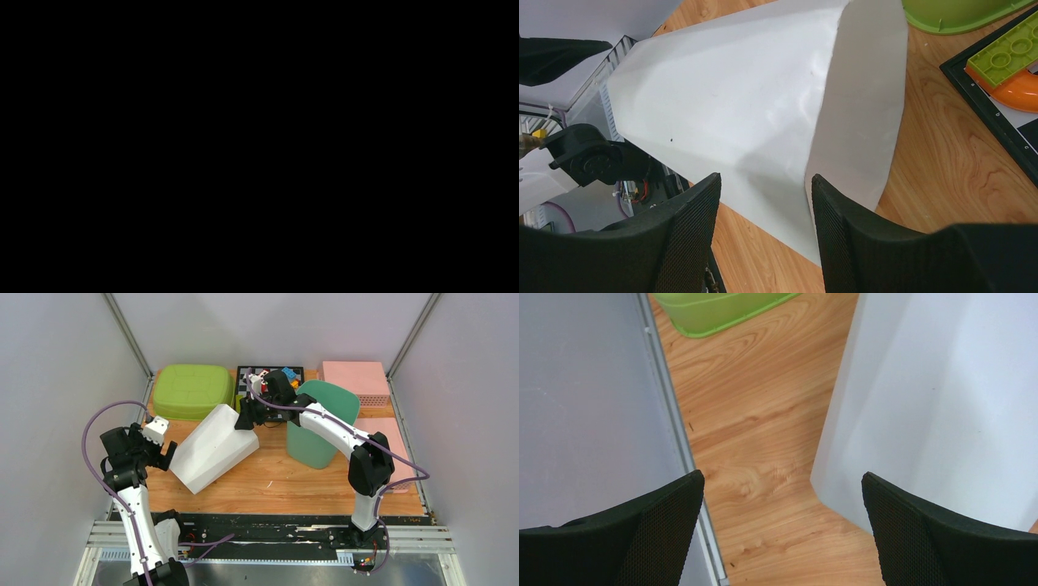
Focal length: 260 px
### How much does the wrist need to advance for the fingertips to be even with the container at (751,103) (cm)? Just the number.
3.6

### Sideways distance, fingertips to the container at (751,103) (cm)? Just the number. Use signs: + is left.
0.8

